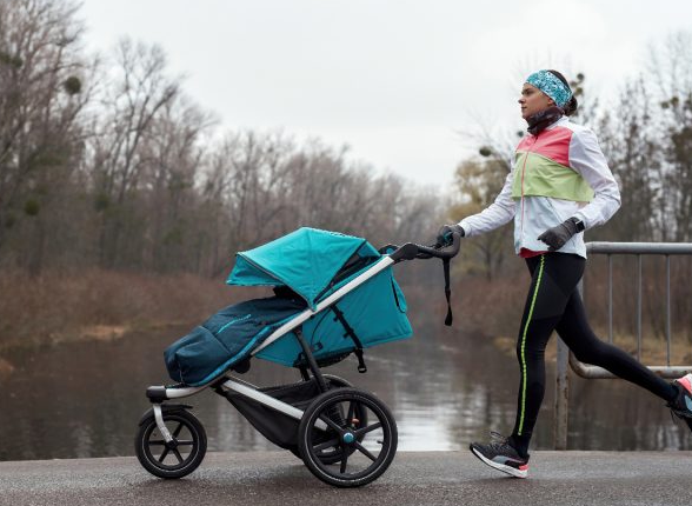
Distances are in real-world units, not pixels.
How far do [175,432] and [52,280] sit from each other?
30.9 m

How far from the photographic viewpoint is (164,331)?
38057mm

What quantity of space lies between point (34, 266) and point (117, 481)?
35.8 metres

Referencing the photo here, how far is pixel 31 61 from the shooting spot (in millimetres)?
33924

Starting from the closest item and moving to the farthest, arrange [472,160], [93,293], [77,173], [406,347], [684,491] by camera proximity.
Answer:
[684,491] → [406,347] → [93,293] → [77,173] → [472,160]

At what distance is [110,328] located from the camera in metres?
35.7

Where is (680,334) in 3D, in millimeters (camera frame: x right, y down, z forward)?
(4586, 1120, 15293)

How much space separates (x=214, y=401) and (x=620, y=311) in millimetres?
7333

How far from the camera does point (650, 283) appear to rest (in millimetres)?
19797

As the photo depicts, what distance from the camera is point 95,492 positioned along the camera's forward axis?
4.98 m

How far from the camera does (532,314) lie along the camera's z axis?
5287 millimetres

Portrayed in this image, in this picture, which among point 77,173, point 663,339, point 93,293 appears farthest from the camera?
point 77,173

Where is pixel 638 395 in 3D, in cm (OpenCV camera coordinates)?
(483, 236, 1844)

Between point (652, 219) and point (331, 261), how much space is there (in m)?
24.3

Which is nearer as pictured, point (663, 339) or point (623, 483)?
point (623, 483)

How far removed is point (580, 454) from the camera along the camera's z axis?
6369 millimetres

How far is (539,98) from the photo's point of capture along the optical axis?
5.43 metres

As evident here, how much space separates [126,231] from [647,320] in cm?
3618

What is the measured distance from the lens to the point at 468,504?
4.71 meters

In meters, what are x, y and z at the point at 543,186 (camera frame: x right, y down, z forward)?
(0.94, -0.32, 5.32)

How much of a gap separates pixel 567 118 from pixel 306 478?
2.20 m

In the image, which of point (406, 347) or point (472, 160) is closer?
point (406, 347)

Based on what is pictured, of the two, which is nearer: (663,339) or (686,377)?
(686,377)
